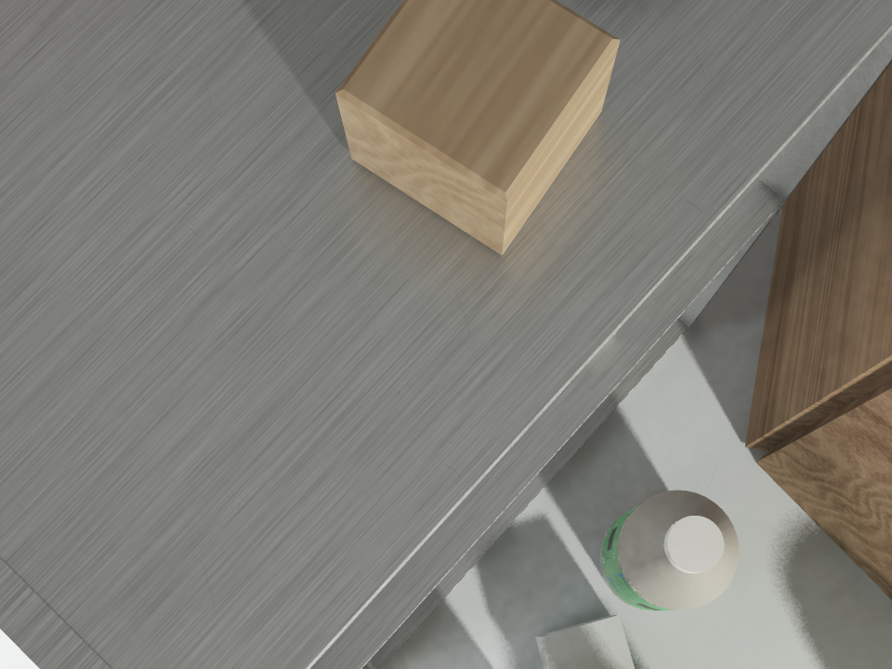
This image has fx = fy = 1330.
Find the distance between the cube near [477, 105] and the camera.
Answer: 29.8 cm.
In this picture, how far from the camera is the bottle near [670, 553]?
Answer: 70.7 cm.
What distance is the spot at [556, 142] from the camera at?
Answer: 30.6 cm.
